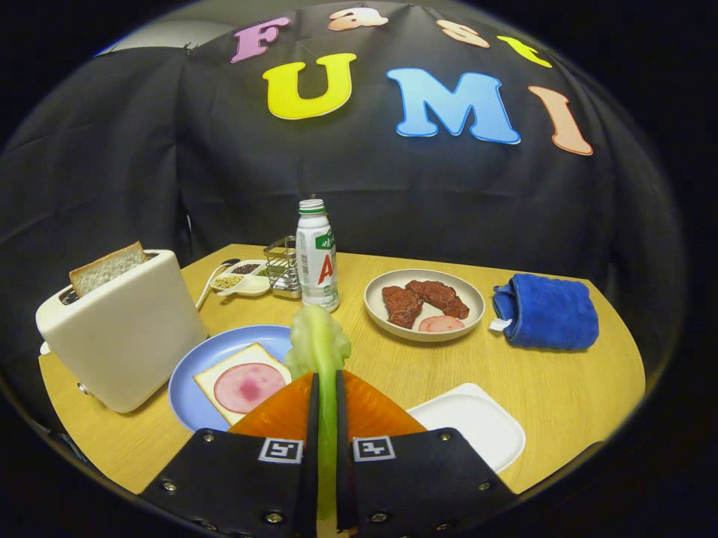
At which pixel can you see a blue plate, and how far away, in centimeters?
x=194, y=368, 22.0 cm
Determine whether pixel x=379, y=246 is positioned at a distance of less than 31 cm from the camera. Write 1 for yes and 0 for no.
0
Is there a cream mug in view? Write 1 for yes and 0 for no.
0
What's the range from the camera to the bread seen at x=256, y=357, in centimeters?
24.7
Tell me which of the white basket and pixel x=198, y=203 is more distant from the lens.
No white basket visible
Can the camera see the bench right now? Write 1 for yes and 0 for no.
0
